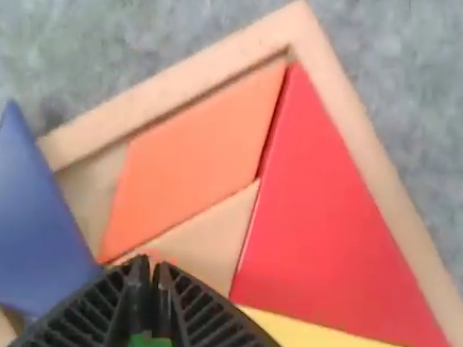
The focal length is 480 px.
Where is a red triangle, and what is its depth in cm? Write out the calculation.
Position in the image: (322, 261)
Edge pixels: (232, 284), (377, 209)
Apparent size = √((377 - 232)² + (284 - 209)²) = 163 px
Actual size ≈ 4.6 cm
Distance = focal length × actual size / apparent size = 480 × 4.6 / 163 = 13.5 cm
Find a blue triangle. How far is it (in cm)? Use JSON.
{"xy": [22, 256], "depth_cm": 12.1}
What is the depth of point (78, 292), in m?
0.109
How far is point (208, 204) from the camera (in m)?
0.131
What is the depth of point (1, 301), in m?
0.121
